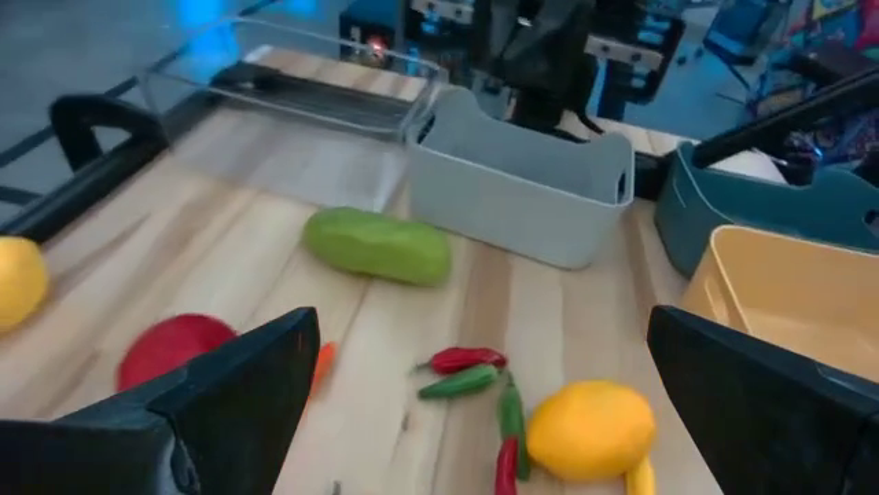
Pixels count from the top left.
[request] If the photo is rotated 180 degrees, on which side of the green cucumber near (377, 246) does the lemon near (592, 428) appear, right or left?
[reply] left
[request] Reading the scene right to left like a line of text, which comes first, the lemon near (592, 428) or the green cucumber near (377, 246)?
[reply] the lemon
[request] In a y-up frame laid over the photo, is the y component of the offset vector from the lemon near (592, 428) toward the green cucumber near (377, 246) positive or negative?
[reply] positive
